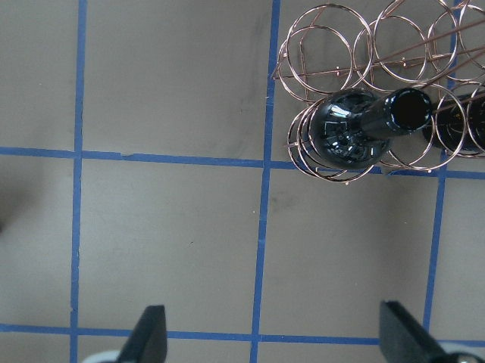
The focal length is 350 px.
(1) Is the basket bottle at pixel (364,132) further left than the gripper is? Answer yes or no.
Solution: no
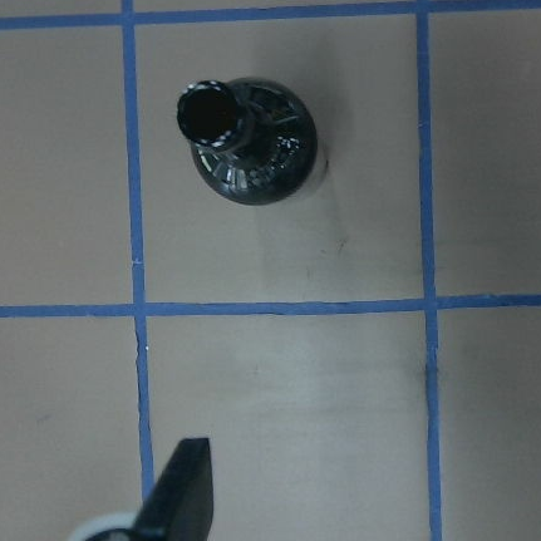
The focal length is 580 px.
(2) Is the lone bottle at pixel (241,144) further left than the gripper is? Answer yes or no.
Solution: yes
